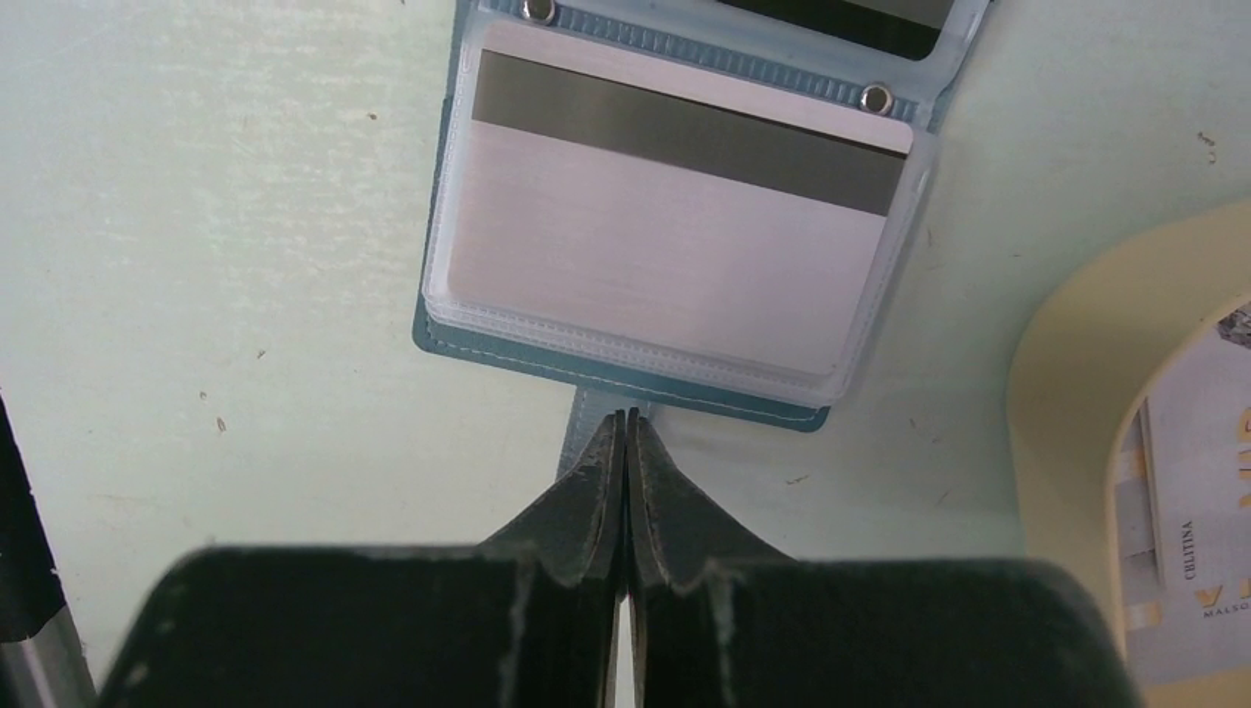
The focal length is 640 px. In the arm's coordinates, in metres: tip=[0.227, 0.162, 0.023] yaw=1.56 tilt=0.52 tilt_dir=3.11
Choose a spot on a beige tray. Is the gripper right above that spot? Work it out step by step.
Beige tray: pixel (1152, 294)
Spot straight below the gripper: (623, 407)
Gap right in the image ~ 0.102 m
Gap up in the image ~ 0.038 m
Image right, in the arm's axes = (cos(yaw), sin(yaw)) = (cos(1.56), sin(1.56)) = (0.011, 1.000)
Image up, in the arm's axes = (-sin(yaw), cos(yaw)) = (-1.000, 0.011)
Move = gap right * image right + gap up * image up = 0.102 * (0.011, 1.000) + 0.038 * (-1.000, 0.011) = (-0.037, 0.102) m
Goal = tip + move = (0.227, 0.162) + (-0.037, 0.102) = (0.190, 0.264) m
Length of the move = sqrt((-0.037)**2 + 0.102**2) = 0.109 m
Lined up (within 0.02 m)? 0.109 >= 0.02, so no
